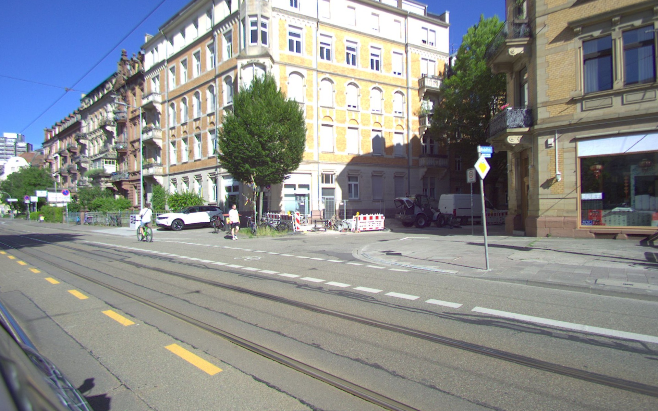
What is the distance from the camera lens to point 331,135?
1158 inches

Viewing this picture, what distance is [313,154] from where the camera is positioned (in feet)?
92.6

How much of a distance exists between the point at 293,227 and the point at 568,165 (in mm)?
13614

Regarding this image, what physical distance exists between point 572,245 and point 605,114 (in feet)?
17.1

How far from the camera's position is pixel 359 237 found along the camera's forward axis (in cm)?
1777

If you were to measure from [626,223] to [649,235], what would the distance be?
2.78ft

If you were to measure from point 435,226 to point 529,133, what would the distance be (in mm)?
13805

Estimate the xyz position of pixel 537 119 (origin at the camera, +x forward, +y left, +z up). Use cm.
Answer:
(1379, -863, 332)

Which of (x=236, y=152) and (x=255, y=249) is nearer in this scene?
(x=255, y=249)

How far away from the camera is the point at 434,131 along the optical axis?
30468mm

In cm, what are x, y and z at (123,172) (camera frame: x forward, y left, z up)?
(4451, 2609, 408)

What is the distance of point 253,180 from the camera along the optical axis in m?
19.6

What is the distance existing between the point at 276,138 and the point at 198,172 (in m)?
14.8

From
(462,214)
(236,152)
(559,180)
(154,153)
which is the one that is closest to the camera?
(559,180)

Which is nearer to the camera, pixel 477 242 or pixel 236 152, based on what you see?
pixel 477 242

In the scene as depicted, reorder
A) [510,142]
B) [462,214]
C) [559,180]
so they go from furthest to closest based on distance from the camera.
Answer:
[462,214] > [510,142] > [559,180]

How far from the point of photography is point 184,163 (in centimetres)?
3332

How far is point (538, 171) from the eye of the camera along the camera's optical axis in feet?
45.4

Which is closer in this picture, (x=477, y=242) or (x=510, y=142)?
(x=477, y=242)

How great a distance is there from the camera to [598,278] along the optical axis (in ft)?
21.3

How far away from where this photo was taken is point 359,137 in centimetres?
3051

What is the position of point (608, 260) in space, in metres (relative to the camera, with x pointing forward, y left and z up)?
(8.29, -6.91, -1.32)

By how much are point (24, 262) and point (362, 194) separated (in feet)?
78.8
